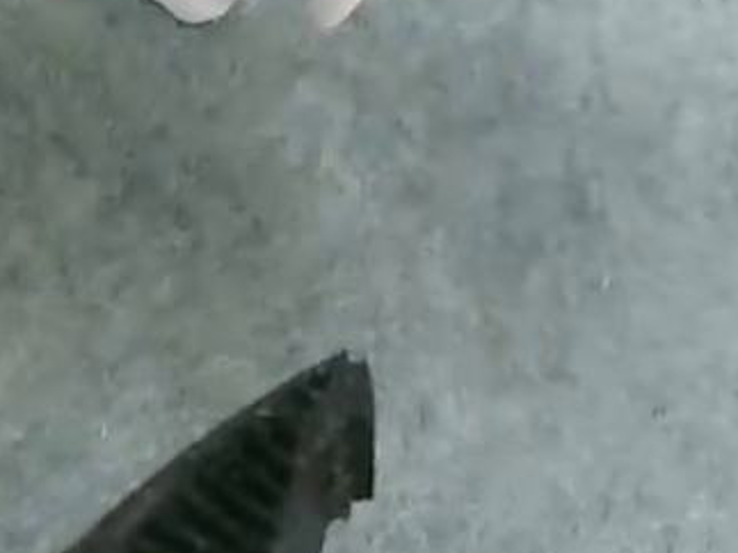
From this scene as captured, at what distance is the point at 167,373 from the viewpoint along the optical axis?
0.260 meters

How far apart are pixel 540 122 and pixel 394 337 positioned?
3.10 inches

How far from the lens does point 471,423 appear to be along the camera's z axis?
295 millimetres

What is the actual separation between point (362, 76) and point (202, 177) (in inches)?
2.06

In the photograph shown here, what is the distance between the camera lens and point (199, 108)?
0.263m

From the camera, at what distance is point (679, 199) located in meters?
0.327

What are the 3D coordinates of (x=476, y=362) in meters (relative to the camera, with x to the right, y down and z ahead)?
(0.031, 0.025, 0.296)

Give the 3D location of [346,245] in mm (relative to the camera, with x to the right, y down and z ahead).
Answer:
(-6, -8, 279)

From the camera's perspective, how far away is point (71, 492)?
0.251m

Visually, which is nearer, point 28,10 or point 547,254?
point 28,10

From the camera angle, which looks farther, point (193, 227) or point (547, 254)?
point (547, 254)

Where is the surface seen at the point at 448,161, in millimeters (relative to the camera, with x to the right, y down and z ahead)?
(23, -33, 292)

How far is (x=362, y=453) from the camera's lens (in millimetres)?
133

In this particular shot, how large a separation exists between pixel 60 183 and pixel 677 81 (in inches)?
7.55

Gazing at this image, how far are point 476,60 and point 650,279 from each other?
90mm

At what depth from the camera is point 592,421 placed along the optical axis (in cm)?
31.3

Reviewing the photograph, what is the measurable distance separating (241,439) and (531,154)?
20.1cm

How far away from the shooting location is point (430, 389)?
0.951 feet

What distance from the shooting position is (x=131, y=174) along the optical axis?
0.256 metres

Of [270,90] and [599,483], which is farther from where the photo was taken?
[599,483]

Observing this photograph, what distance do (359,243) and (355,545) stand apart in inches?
3.18
